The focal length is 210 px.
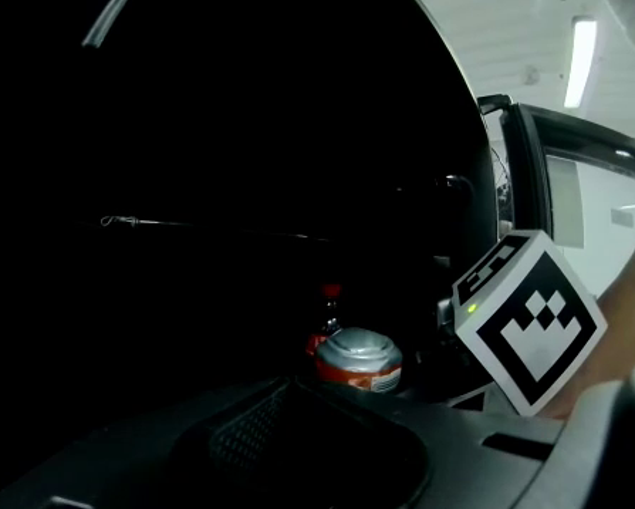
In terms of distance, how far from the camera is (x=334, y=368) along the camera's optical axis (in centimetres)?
13.2

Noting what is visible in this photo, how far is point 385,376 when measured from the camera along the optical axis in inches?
5.00

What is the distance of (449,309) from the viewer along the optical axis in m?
0.142

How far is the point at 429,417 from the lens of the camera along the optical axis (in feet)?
0.193

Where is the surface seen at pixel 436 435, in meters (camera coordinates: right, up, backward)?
(0.041, -0.057, -0.052)

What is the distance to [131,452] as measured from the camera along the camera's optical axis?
0.110 feet

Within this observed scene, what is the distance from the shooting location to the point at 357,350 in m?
0.138

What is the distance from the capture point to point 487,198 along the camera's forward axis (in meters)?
0.218

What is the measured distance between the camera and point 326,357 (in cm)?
14.1

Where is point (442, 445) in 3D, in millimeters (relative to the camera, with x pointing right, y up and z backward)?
(41, -58, -48)

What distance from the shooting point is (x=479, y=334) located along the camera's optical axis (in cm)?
9.6
